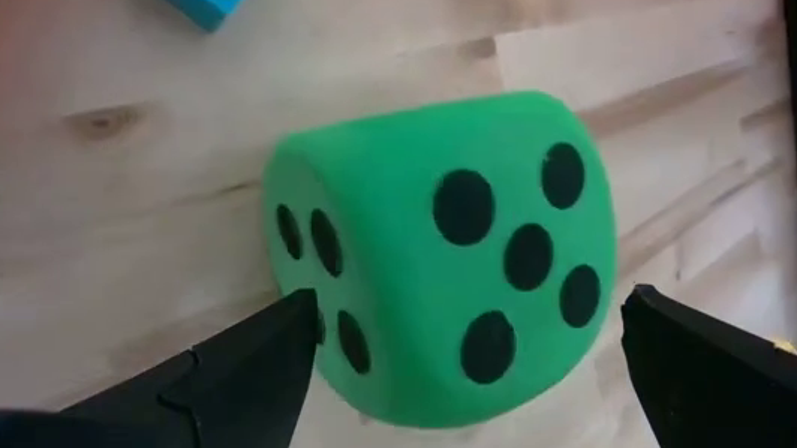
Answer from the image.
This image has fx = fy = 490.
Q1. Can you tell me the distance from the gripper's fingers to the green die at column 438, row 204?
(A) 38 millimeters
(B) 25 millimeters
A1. B

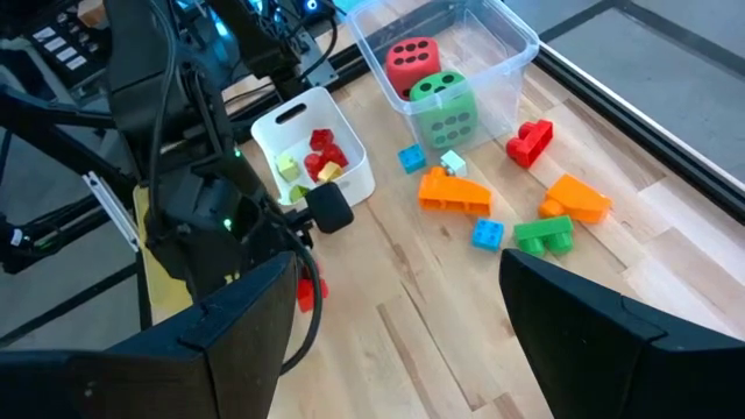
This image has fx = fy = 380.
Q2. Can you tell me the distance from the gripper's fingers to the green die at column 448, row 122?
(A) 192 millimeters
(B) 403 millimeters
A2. B

